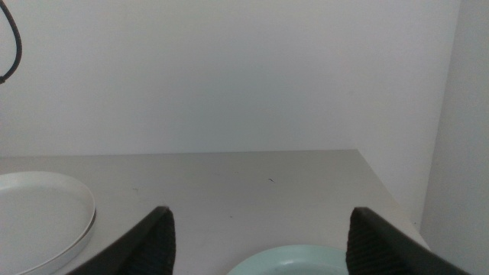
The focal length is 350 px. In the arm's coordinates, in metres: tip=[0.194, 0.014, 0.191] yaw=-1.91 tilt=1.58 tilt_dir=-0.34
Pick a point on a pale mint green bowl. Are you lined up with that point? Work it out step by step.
Pale mint green bowl: at (304, 260)
Spot straight below the gripper: below the picture
Gap right in the picture ~ 0.052 m
Gap up in the picture ~ 0.200 m
Picture right, in the arm's axes = (cos(yaw), sin(yaw)) = (cos(-1.91), sin(-1.91)) = (-0.333, -0.943)
Picture up, in the arm's axes = (-sin(yaw), cos(yaw)) = (0.943, -0.333)
Move = gap right * picture right + gap up * picture up = 0.052 * (-0.333, -0.943) + 0.200 * (0.943, -0.333) = (0.171, -0.116) m
Goal = tip + move = (0.194, 0.014) + (0.171, -0.116) = (0.365, -0.102) m
Length of the move = sqrt(0.171**2 + (-0.116)**2) = 0.207 m
Lined up (within 0.02 m)? 0.207 >= 0.02, so no
